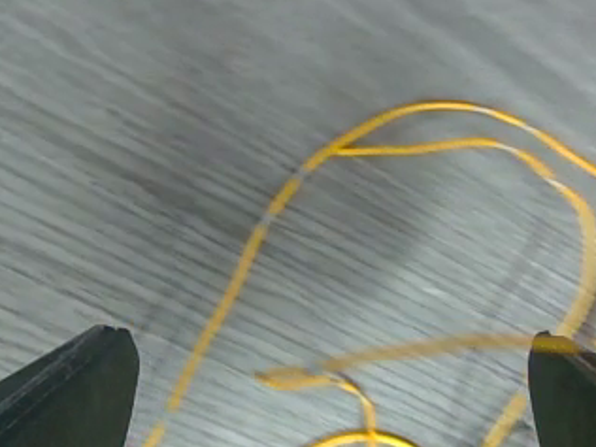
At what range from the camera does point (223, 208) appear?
0.17m

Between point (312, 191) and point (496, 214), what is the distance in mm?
47

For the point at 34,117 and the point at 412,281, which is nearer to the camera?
the point at 34,117

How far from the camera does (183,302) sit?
0.17 m

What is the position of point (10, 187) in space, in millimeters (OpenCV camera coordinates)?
(-61, -7, 162)

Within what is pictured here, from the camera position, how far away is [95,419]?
0.12m

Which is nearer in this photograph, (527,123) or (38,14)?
(38,14)

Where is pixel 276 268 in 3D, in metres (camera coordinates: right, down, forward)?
(-0.005, 0.011, 0.176)

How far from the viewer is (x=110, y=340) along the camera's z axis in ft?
0.44

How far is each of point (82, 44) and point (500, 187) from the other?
0.10 meters

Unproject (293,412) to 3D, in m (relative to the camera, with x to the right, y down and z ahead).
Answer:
(-0.001, 0.048, 0.187)

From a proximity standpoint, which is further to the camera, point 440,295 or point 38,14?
point 440,295

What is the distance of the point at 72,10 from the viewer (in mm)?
155

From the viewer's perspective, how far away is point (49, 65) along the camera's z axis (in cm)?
15.7

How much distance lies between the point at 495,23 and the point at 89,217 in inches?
4.01

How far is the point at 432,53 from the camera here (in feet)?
0.56

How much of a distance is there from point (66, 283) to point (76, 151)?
3.0 centimetres

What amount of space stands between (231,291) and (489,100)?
0.249ft

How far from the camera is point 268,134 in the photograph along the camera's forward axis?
16.8cm

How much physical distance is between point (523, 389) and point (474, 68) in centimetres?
8.8

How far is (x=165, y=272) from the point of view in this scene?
172 millimetres
